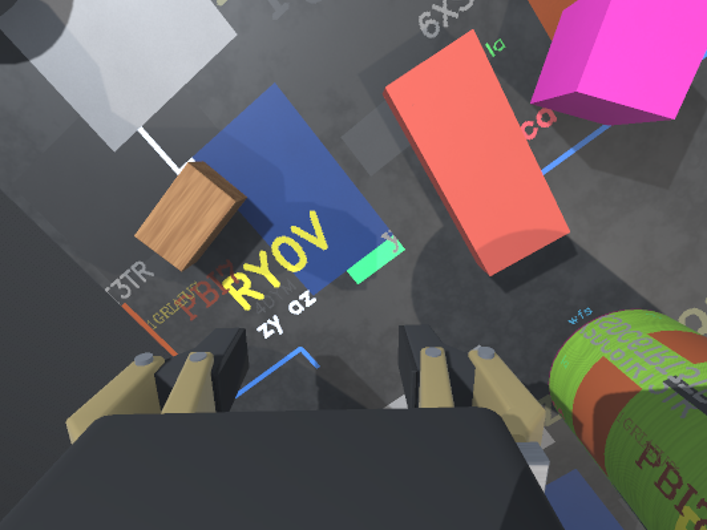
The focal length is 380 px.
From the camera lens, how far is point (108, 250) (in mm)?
165

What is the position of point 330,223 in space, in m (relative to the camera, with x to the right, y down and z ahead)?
(-0.010, -0.017, 0.160)

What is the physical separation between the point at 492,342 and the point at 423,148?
0.10 m

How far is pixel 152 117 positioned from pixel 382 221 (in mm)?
100

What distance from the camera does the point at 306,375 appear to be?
0.18 meters

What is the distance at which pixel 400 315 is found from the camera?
172mm

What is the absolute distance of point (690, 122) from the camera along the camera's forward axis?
0.478 feet

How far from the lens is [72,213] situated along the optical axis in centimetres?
16.0

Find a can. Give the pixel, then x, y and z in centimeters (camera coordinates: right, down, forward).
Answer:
(679, 437), at (9.5, 5.0, 11.0)

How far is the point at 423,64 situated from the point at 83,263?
0.16m

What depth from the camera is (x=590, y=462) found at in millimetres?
194

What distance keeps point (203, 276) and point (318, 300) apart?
5.1cm

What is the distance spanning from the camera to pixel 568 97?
0.402 feet

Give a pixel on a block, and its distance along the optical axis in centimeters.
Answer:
(476,154), 13.4 centimeters

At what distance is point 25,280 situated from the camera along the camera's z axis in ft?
2.85

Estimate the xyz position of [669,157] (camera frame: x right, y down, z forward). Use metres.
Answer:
(0.126, -0.043, 0.150)
